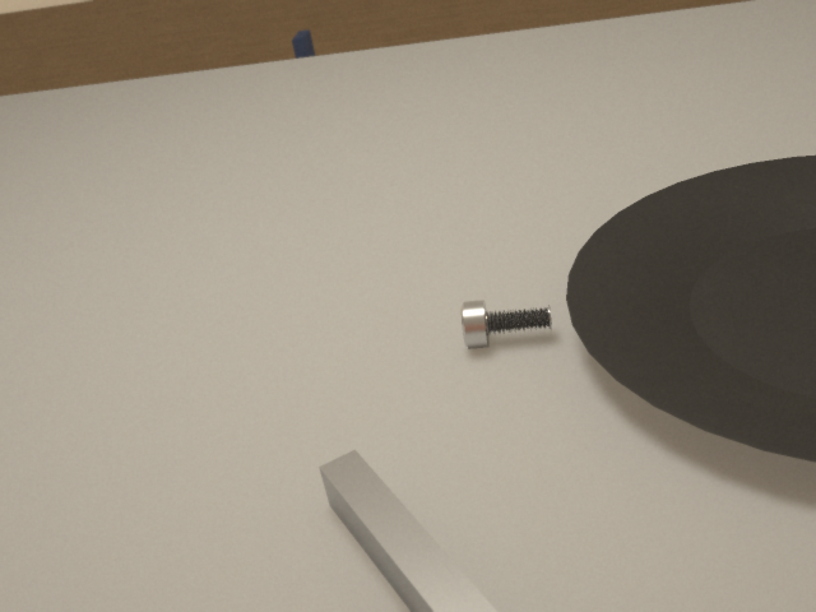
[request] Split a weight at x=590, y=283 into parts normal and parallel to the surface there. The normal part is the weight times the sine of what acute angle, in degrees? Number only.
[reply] 76
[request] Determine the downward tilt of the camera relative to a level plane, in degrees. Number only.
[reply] 31
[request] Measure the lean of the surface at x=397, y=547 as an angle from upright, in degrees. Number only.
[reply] 90
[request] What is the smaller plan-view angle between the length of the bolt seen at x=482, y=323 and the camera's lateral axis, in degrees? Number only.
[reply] 4
